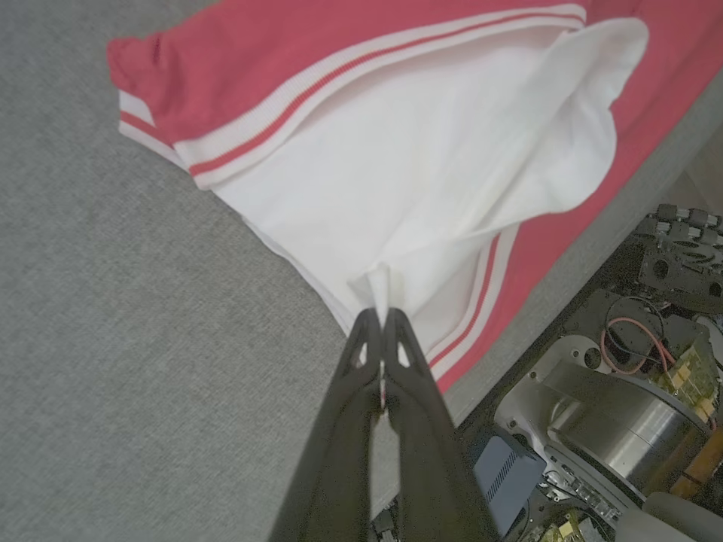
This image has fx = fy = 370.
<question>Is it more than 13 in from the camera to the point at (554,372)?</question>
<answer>Yes</answer>
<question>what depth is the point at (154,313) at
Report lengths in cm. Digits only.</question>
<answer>14.9</answer>
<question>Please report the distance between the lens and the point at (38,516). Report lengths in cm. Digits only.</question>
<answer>14.6</answer>
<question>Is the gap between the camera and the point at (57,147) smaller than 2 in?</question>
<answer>No</answer>
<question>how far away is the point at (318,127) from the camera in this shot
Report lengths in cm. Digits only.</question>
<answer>14.6</answer>
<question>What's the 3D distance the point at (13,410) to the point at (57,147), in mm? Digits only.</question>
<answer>103</answer>
